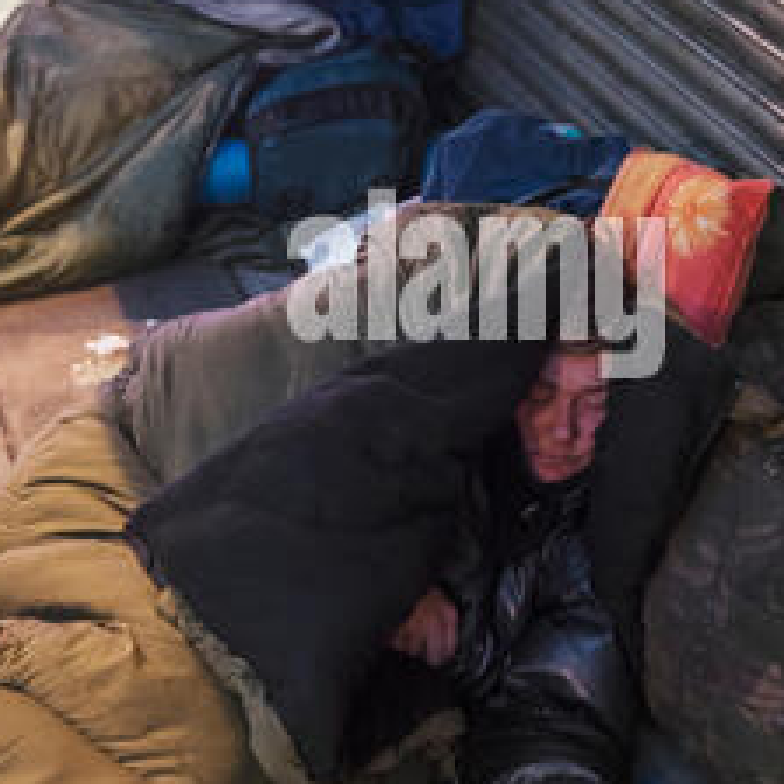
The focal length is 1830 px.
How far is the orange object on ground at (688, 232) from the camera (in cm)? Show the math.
Endpoints: (761, 179), (713, 345)
Real span ≈ 29.6 cm
Span in pixels = sqrt((761 - 713)^2 + (345 - 179)^2) = 173 px
Distance from the camera = focal length * real span / span in pixels = 1830 * 29.6 / 173 = 313.1 cm
